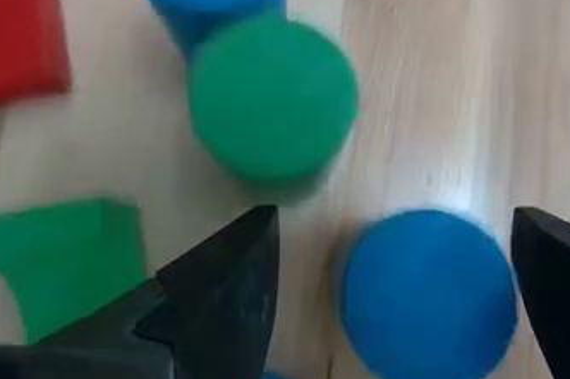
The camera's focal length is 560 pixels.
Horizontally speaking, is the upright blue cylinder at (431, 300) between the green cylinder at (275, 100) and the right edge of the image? yes
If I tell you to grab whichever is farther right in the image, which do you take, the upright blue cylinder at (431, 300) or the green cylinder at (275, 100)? the upright blue cylinder
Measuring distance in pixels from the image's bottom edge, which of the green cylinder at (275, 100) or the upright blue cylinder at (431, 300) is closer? the upright blue cylinder
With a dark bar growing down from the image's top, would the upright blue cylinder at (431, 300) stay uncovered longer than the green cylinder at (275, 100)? yes
